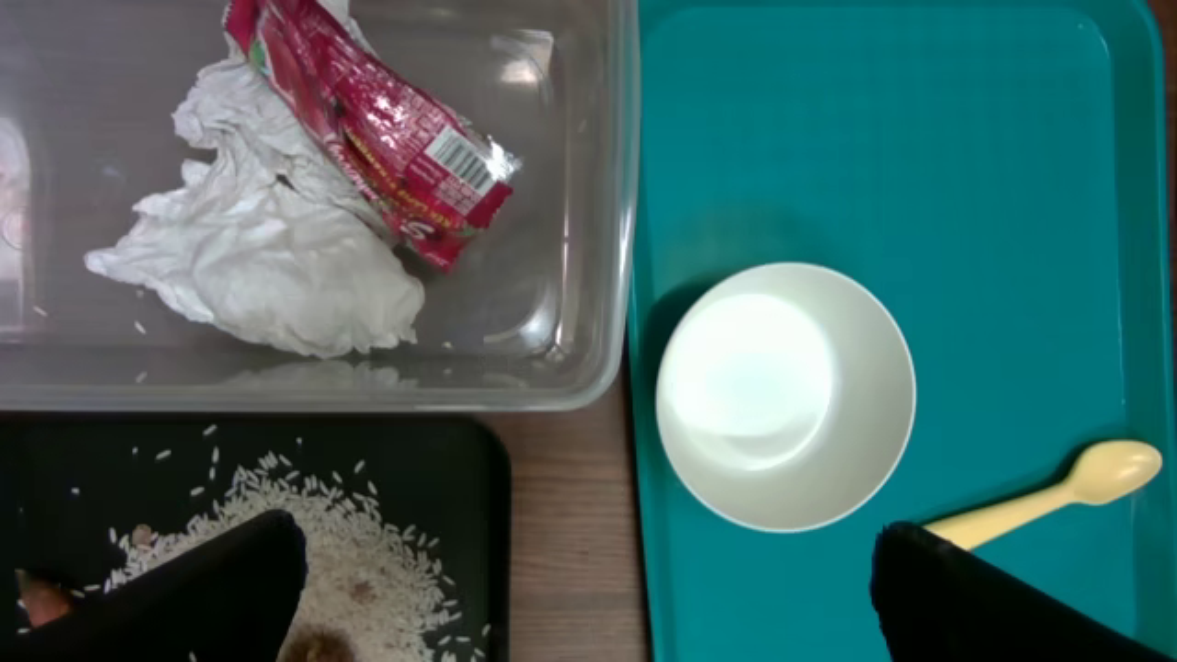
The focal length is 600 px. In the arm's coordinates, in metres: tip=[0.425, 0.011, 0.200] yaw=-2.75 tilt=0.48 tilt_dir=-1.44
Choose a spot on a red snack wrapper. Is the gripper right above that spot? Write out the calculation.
Red snack wrapper: at (431, 171)
Where the gripper would land: (532, 405)
Offset right in the image ≈ -0.047 m
Offset up in the image ≈ 0.105 m
Image right, in the arm's axes = (cos(yaw), sin(yaw)) = (cos(-2.75), sin(-2.75)) = (-0.924, -0.382)
Image up, in the arm's axes = (-sin(yaw), cos(yaw)) = (0.382, -0.924)
Move = offset right · image right + offset up · image up = -0.047 · (-0.924, -0.382) + 0.105 · (0.382, -0.924) = (0.084, -0.079) m
New position = tip + move = (0.425, 0.011) + (0.084, -0.079) = (0.509, -0.068) m
Length of the move = √(0.084² + (-0.079)²) = 0.115 m
Lined up (within 0.02 m)? 0.115 ≥ 0.02, so no
